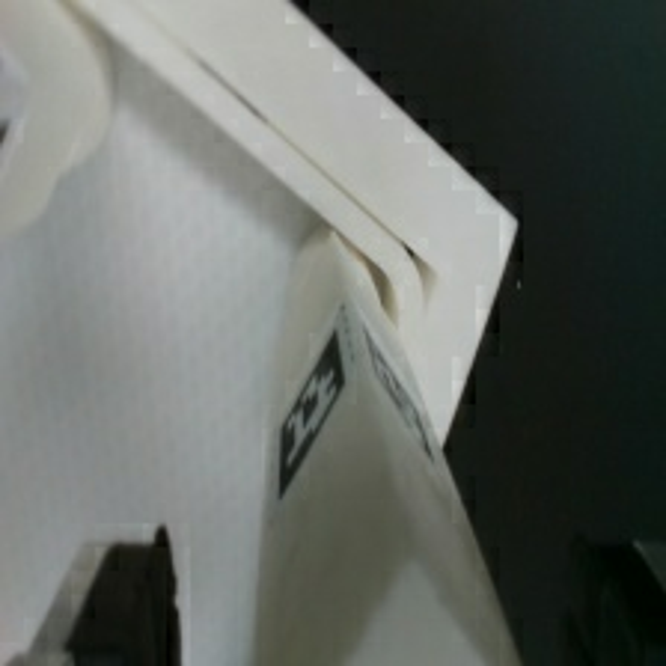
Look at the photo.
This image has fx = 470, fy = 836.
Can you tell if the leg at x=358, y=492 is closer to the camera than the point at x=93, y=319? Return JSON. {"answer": true}
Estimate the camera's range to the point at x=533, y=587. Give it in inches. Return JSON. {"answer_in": 8.7}
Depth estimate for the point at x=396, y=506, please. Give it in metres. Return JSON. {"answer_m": 0.066}
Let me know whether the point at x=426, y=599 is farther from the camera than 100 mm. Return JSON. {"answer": false}
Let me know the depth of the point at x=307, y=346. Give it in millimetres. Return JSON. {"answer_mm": 110}
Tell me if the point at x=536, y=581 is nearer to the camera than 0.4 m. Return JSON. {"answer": true}
